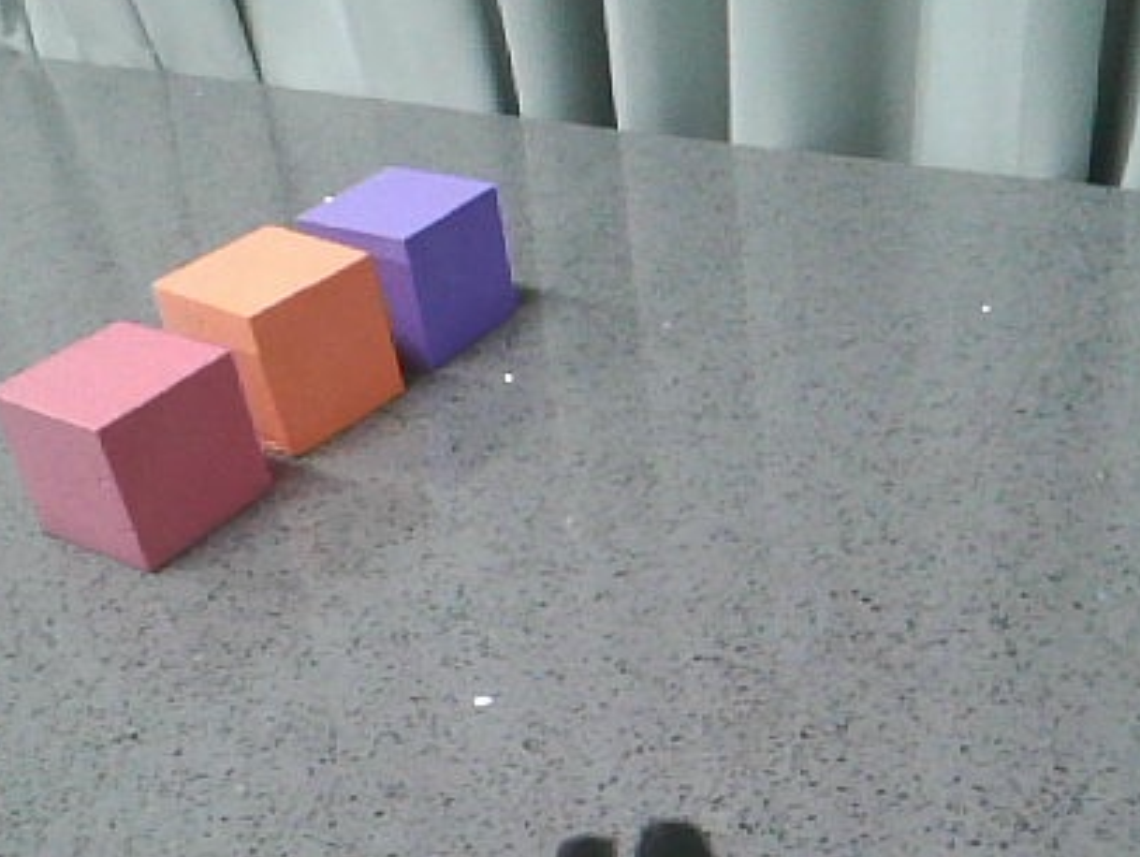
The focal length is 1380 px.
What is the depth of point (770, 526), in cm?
46.5
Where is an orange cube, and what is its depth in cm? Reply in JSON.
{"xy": [293, 302], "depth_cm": 50.9}
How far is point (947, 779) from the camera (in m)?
0.365
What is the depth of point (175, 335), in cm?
49.5
